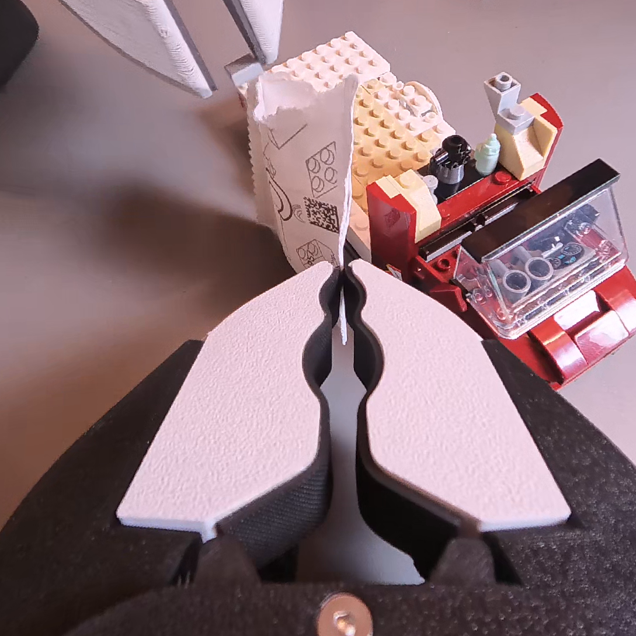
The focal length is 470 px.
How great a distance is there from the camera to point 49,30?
0.290 metres

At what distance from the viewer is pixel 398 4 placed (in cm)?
26.3

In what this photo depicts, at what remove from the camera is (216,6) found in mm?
282

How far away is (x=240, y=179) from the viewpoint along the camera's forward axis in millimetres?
219

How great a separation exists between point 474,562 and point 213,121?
0.233 m

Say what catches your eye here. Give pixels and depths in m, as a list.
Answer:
- small grey brick (244, 68): 0.126 m
- white paper bag (300, 172): 0.127 m
- grey table (27, 281): 0.208 m

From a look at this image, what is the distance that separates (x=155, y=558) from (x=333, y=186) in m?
0.089

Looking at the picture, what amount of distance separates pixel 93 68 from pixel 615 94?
27.8cm

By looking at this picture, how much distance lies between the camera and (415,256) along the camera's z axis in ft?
0.486

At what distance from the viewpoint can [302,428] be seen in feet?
0.256

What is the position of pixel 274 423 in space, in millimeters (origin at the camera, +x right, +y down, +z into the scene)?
(-7, 17, 79)

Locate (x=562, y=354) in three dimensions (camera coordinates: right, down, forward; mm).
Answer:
(68, 9, 126)

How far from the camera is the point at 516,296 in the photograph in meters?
0.127

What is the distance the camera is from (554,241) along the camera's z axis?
0.132 m
